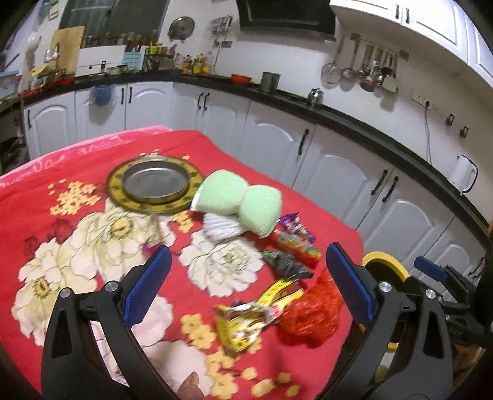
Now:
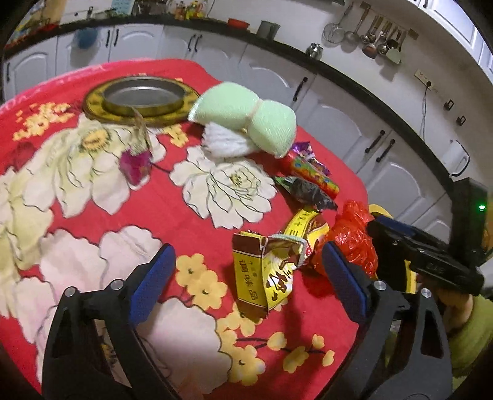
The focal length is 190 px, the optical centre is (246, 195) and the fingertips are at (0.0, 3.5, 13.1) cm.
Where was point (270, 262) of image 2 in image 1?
[238, 323]
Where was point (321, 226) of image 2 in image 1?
[292, 294]
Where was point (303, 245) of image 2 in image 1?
[267, 311]
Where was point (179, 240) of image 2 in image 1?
[185, 304]
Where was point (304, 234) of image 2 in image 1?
[271, 302]
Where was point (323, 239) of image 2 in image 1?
[292, 303]
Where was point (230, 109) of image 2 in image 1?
[223, 199]
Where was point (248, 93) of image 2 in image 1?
[238, 182]
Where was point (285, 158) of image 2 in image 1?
[271, 235]
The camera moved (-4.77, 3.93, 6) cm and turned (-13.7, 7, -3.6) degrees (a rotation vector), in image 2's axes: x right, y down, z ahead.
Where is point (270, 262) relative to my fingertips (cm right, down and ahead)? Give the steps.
Same point in image 1: (238, 323)
Lens distortion: noticeable, but triangulation still works here
Corrected for the turn = (238, 323) rotated by (13.7, -7, 3.6) degrees = (211, 265)
Parallax in x = 211 - 270 = -59 px
Pixels from centre = 211 - 246 = -35 px
Depth = (focal length * move right - pixels from centre * move ahead) / parallax = (190 * (-4.77) - (-35) * 6) / (-59) = (-906.3 - (-210)) / (-59) = -696.3 / (-59) = 11.8 cm
Right of the camera: about 1.6 cm
Down from the camera: about 4.4 cm
From the fingertips = (right, down, depth) - fingertips = (1.6, 4.4, 11.8) - (0.0, 3.5, 13.1) = (1.6, 0.9, -1.3) cm
Would closing now pinch that exact spot? yes
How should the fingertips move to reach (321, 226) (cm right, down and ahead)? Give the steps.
Same point in image 1: (292, 294)
Lens distortion: noticeable, but triangulation still works here
Corrected for the turn = (292, 294) rotated by (13.7, -7, 3.6) degrees = (261, 242)
Parallax in x = 261 - 321 = -60 px
Pixels from centre = 261 - 246 = 15 px
Depth = (focal length * move right - pixels from centre * move ahead) / parallax = (190 * (-4.77) - 15 * 6) / (-60) = (-906.3 - 90) / (-60) = -996.3 / (-60) = 16.6 cm
Right of the camera: about 7.0 cm
Down from the camera: about 2.9 cm
From the fingertips = (right, down, depth) - fingertips = (7.0, 2.9, 16.6) - (0.0, 3.5, 13.1) = (7.0, -0.6, 3.5) cm
Would closing now pinch that exact spot? no
